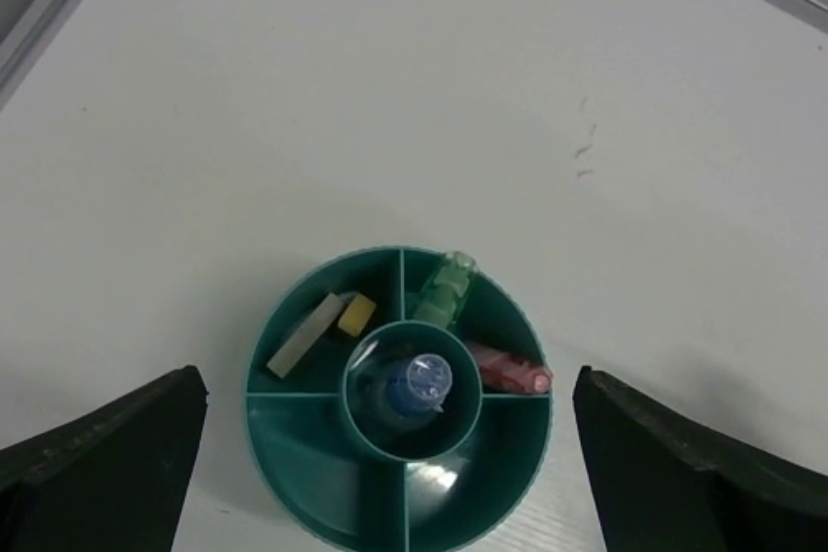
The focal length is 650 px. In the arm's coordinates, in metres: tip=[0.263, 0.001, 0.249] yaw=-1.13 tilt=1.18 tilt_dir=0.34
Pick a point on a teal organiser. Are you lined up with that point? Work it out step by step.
Teal organiser: at (297, 452)
Where the gripper would land, going straight down: (311, 454)
Offset right in the picture ≈ -0.008 m
Offset up in the picture ≈ 0.000 m
Picture right, in the arm's axes = (cos(yaw), sin(yaw)) = (cos(-1.13), sin(-1.13)) = (0.427, -0.904)
Picture up, in the arm's axes = (-sin(yaw), cos(yaw)) = (0.904, 0.427)
Move = offset right × picture right + offset up × picture up = -0.008 × (0.427, -0.904) + 0.000 × (0.904, 0.427) = (-0.003, 0.007) m
Target = tip + move = (0.263, 0.001) + (-0.003, 0.007) = (0.260, 0.008) m
Length of the move = √((-0.003)² + 0.007²) = 0.008 m
Lined up (within 0.02 m)? 0.008 < 0.02, so yes
